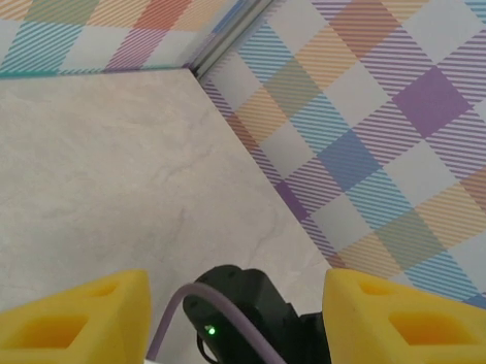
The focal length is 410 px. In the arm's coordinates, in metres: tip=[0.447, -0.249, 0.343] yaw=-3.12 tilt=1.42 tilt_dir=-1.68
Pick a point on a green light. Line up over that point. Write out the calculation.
Green light: at (211, 331)
Spot straight below the gripper: below the picture
Gap right in the picture ≈ 0.125 m
Gap up in the picture ≈ 0.100 m
Picture right, in the arm's axes = (cos(yaw), sin(yaw)) = (cos(-3.12), sin(-3.12)) = (-1.000, -0.022)
Picture up, in the arm's axes = (-sin(yaw), cos(yaw)) = (0.022, -1.000)
Move = gap right · picture right + gap up · picture up = 0.125 · (-1.000, -0.022) + 0.100 · (0.022, -1.000) = (-0.123, -0.103) m
New position = tip + move = (0.447, -0.249) + (-0.123, -0.103) = (0.324, -0.352) m
Length of the move = √((-0.123)² + (-0.103)²) = 0.160 m
Already lined up (within 0.02 m)? 0.160 ≥ 0.02, so no
